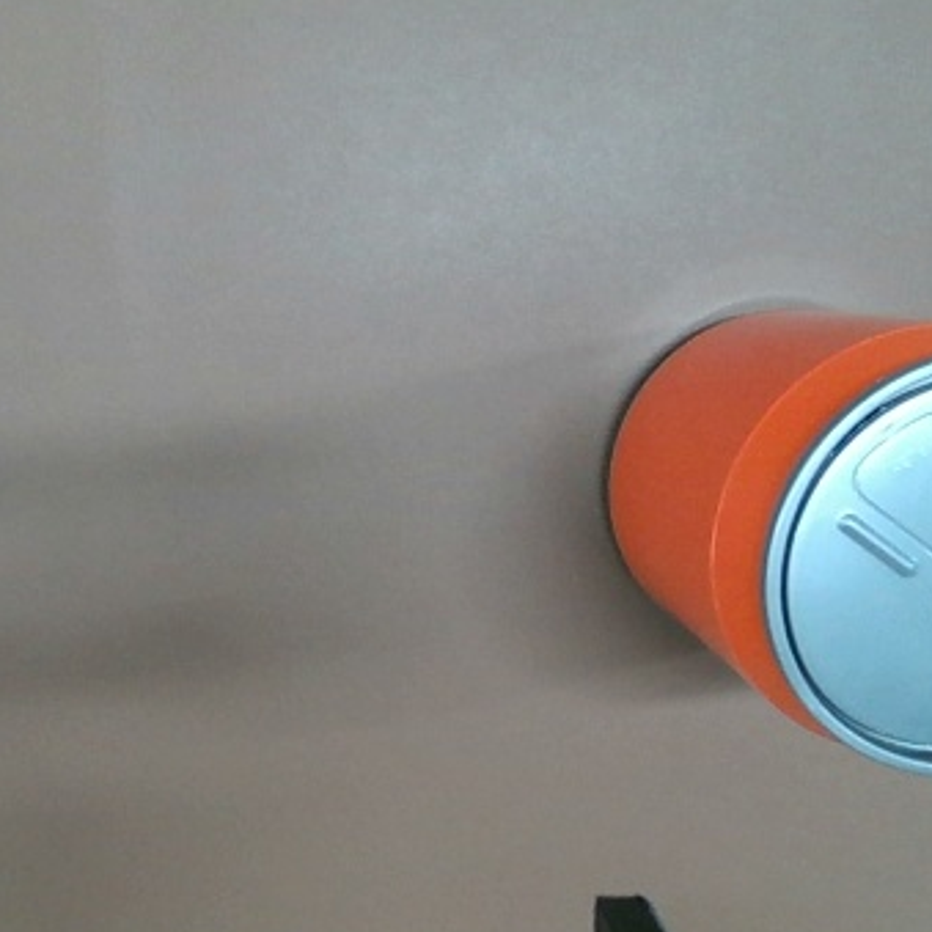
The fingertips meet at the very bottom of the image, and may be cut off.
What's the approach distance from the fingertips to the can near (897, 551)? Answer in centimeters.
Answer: In the pointing direction, the distance still to close between the jaws and the can near (897, 551) is 22.8 cm.
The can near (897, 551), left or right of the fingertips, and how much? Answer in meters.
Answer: The arm's lateral step to align the jaws with the can near (897, 551) is 0.213 m right.
